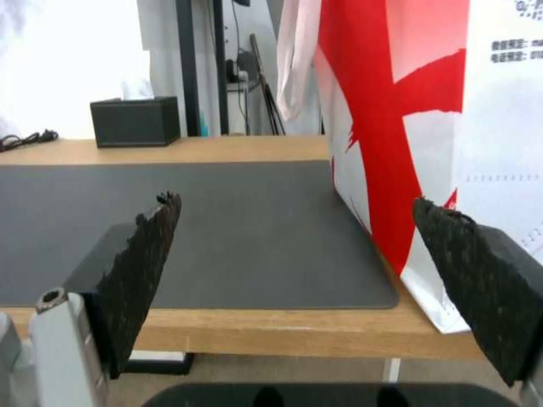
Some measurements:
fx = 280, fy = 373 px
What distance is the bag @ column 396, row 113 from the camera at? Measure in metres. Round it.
about 0.23 m
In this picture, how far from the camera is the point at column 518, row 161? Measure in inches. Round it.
about 8 in
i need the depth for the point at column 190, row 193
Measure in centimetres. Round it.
about 49 cm
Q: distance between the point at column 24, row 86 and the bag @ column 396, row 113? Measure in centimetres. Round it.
about 114 cm
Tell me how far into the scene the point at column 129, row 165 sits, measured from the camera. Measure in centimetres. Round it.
about 63 cm
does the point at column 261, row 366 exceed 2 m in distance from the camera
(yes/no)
no
